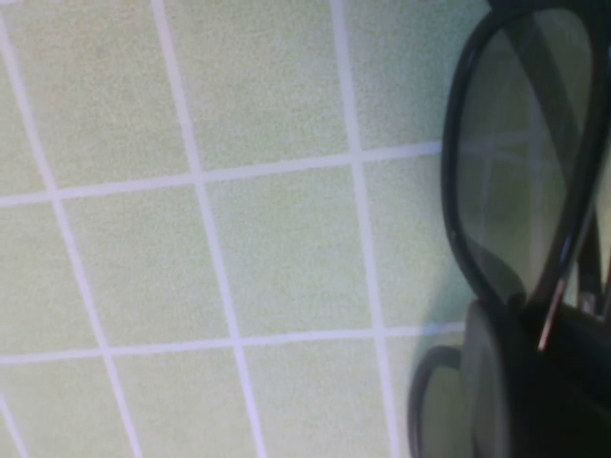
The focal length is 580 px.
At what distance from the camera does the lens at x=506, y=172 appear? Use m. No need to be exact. 0.14 m
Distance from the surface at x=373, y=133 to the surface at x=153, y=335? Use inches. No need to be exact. 3 in
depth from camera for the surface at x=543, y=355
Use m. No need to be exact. 0.09 m
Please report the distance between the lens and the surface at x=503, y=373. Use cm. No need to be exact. 8 cm
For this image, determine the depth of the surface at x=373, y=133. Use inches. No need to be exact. 5 in
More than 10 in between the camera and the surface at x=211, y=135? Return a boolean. false
